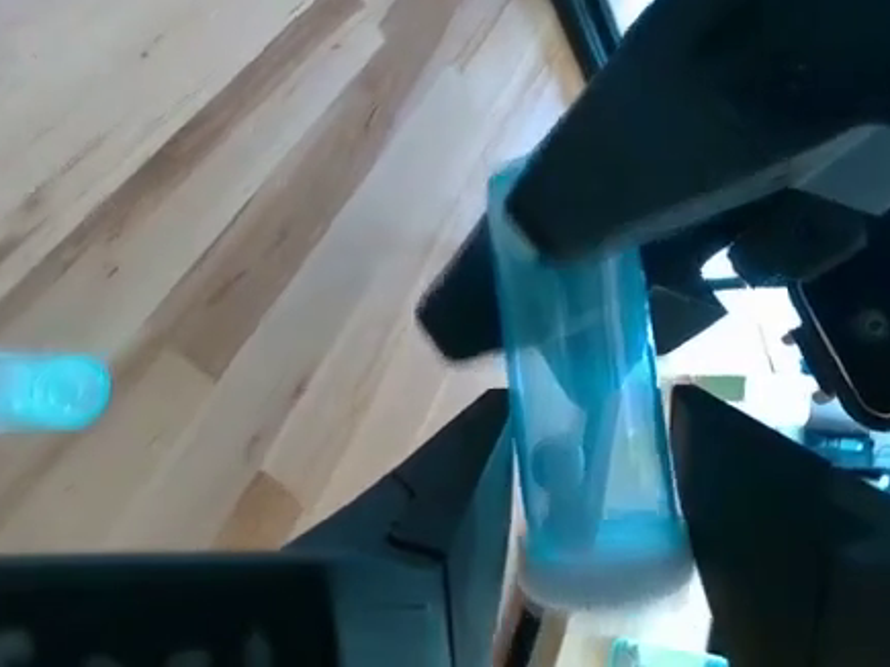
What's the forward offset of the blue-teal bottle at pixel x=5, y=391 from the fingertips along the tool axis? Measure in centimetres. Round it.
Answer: The blue-teal bottle at pixel x=5, y=391: 8 cm.
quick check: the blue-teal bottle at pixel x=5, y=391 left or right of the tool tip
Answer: Looks like left.
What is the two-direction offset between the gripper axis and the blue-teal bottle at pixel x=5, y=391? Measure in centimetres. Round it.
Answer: You'd move 17 cm left and 4 cm down.
